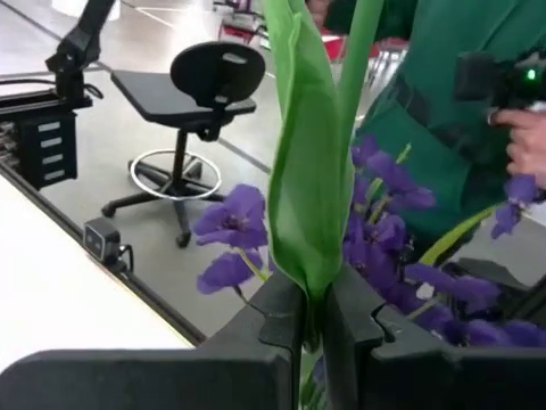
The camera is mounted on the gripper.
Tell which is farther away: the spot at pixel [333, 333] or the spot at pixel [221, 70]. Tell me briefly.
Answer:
I'd go with the spot at pixel [221, 70].
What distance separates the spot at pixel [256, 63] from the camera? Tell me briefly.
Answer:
It's about 4.9 feet away.
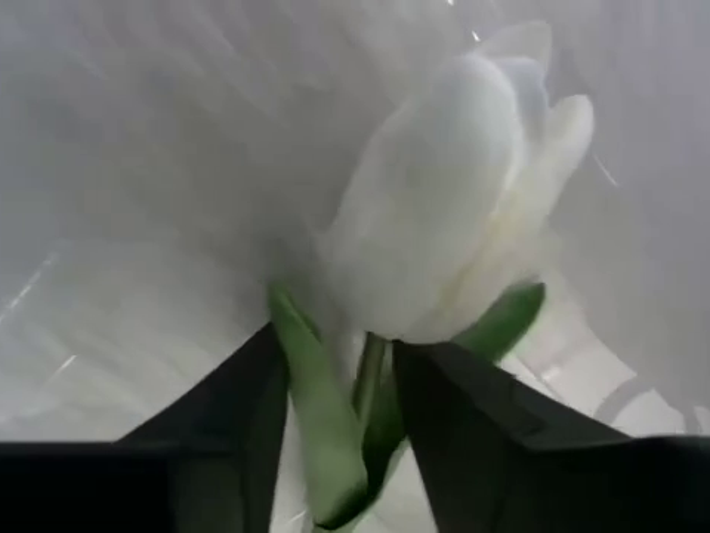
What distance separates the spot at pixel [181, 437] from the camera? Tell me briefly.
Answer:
It's about 0.2 feet away.
